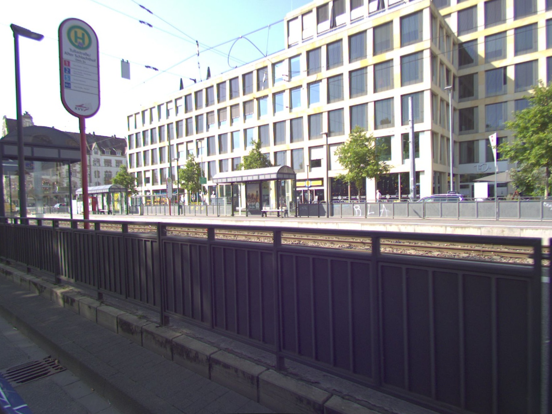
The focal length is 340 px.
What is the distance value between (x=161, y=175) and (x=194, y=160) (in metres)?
18.9

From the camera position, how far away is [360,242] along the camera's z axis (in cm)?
1097

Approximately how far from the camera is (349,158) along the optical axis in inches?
1161

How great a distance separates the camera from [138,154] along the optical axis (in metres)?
66.5

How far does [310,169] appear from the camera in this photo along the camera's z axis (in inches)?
1655

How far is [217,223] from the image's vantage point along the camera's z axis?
18692 mm

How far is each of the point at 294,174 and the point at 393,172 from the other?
59.4ft

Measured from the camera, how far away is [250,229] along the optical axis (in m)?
17.2

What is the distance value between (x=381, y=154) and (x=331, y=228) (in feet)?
58.3

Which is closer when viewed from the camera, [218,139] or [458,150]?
[458,150]

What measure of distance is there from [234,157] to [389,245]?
1606 inches

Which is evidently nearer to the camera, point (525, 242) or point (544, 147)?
point (525, 242)

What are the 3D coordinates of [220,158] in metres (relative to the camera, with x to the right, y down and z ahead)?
(-8.28, -7.02, 51.17)

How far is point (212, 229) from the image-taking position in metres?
17.8

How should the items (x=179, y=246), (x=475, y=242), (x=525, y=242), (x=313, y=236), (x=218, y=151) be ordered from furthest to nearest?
(x=218, y=151) > (x=313, y=236) > (x=475, y=242) > (x=525, y=242) > (x=179, y=246)

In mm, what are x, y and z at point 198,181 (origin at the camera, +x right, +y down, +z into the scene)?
(-10205, -3223, 44794)

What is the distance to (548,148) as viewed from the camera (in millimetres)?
21112

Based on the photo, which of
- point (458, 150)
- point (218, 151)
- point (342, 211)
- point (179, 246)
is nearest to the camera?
point (179, 246)

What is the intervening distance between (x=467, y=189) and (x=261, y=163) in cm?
2426

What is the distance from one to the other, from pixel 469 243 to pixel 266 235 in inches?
267

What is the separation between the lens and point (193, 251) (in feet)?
23.5

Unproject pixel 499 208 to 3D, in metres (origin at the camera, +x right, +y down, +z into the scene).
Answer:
(9.04, 0.07, 14.26)

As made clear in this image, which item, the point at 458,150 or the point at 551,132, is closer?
the point at 551,132
